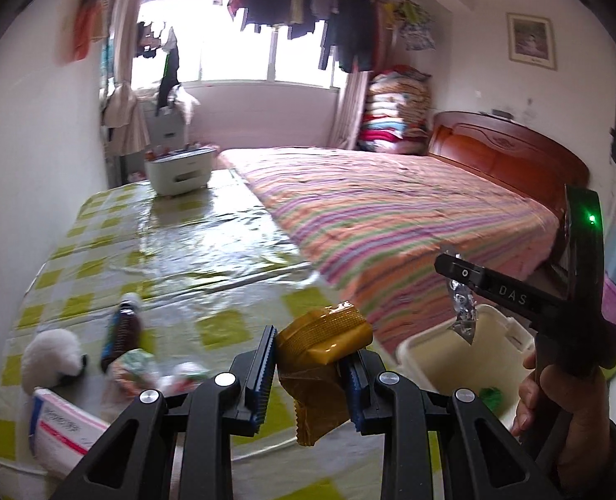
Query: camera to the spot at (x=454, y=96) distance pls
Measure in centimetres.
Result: 186.1 centimetres
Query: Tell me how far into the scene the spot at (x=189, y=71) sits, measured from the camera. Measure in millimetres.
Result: 1813 millimetres
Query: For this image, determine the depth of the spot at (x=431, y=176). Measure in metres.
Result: 1.241 metres
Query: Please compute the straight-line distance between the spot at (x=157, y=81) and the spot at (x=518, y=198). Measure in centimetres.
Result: 279.1 centimetres
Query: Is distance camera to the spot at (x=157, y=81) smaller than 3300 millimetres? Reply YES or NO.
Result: YES
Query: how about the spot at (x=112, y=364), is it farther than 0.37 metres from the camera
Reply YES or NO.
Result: NO
